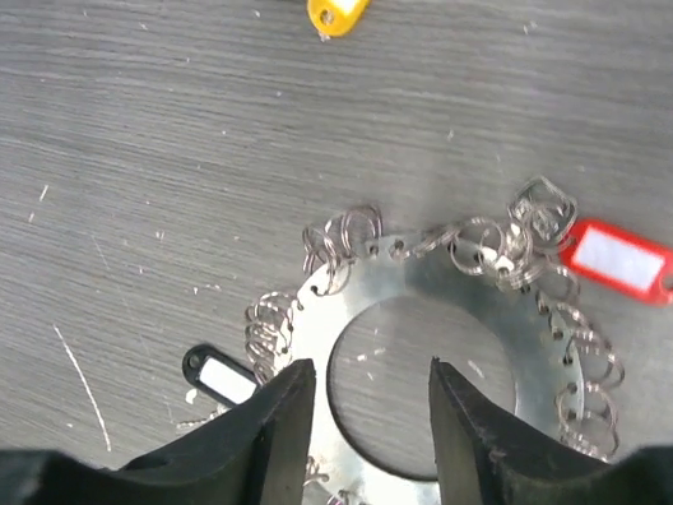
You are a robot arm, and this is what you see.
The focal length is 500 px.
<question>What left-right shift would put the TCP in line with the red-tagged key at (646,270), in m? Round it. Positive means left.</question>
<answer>-0.10</answer>
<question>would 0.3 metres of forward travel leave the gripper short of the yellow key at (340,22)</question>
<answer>no</answer>
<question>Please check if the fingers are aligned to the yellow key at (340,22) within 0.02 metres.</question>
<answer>no</answer>
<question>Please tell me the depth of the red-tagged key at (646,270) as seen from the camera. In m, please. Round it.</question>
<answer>0.19</answer>
